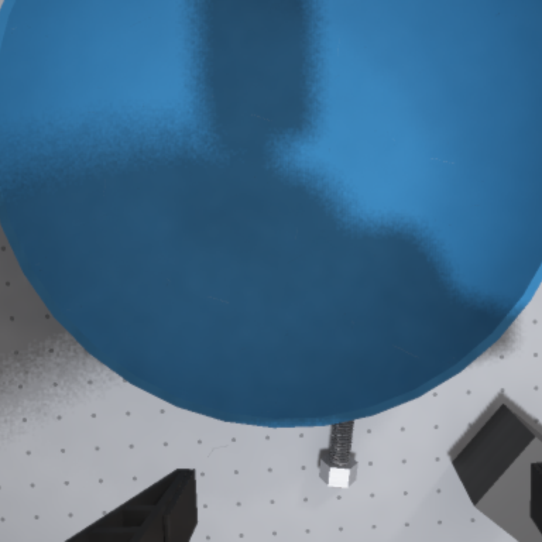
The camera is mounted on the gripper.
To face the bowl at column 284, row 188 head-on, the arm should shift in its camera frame up.
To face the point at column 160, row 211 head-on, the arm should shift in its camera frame up.
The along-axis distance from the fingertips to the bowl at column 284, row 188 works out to 2.8 inches.
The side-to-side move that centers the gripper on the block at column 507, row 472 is 2.0 inches right.
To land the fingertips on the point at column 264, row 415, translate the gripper 1.2 inches left, 0.1 inches up and 1.6 inches forward.
